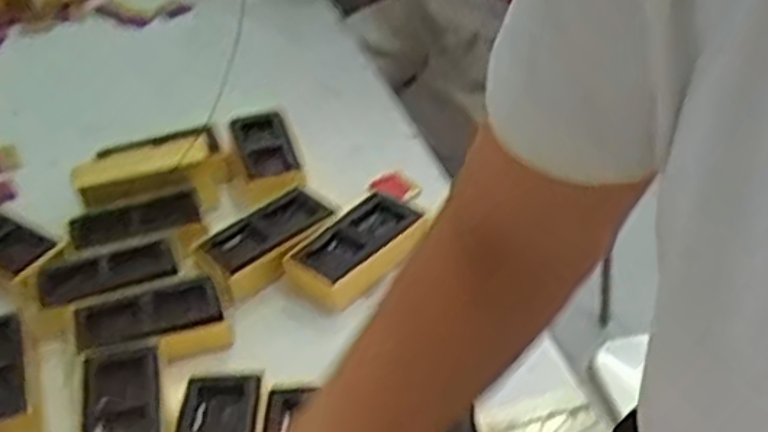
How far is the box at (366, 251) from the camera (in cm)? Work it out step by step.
Opposite edges: (299, 294), (416, 206)
Physical size ~ 11.9 cm
Size in pixels = sqrt((416 - 299)**2 + (294 - 206)**2) = 146 px
Focal length ~ 900 px
Depth = focal length * physical size / size in pixels = 900 * 11.9 / 146 = 73.4 cm
